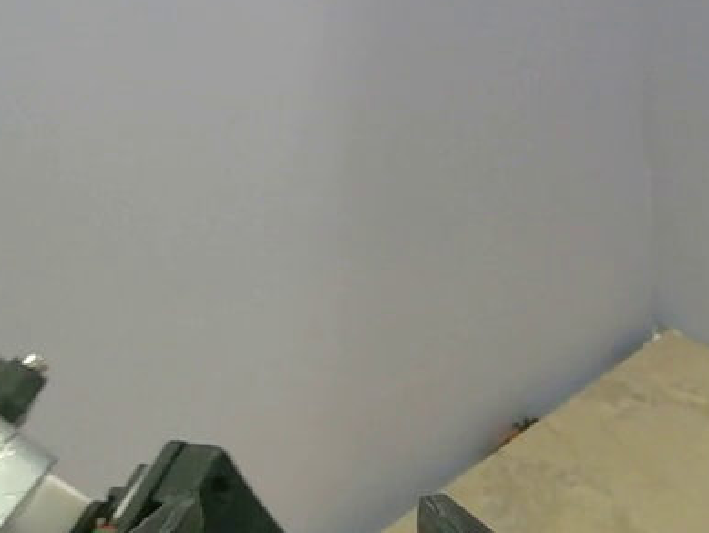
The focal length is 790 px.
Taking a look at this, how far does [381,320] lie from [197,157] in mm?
237

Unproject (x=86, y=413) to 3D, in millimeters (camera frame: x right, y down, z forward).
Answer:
(-213, 117, 613)

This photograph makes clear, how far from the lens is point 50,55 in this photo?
1.714 feet

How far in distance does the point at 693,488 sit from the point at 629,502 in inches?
2.34

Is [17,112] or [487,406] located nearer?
[17,112]

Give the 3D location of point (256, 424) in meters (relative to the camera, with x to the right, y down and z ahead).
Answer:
(-0.089, 0.141, 0.697)

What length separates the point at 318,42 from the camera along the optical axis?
2.022ft

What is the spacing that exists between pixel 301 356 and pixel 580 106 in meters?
0.356

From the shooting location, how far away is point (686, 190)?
0.825 metres

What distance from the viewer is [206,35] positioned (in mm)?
572

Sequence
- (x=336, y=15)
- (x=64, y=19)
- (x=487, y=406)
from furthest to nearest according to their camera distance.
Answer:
(x=487, y=406) > (x=336, y=15) > (x=64, y=19)

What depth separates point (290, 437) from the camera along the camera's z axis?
2.372ft

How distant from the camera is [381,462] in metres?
0.791

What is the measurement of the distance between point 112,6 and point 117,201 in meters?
0.133

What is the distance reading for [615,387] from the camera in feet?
2.854

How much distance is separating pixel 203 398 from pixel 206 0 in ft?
1.032

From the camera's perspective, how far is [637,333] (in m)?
0.929

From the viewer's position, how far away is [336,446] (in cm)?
75.4

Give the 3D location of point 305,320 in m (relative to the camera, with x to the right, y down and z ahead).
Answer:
(-0.044, 0.048, 0.691)

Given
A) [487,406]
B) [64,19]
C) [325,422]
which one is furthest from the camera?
[487,406]

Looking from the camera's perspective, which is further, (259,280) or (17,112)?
(259,280)

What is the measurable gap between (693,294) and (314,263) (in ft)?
1.480
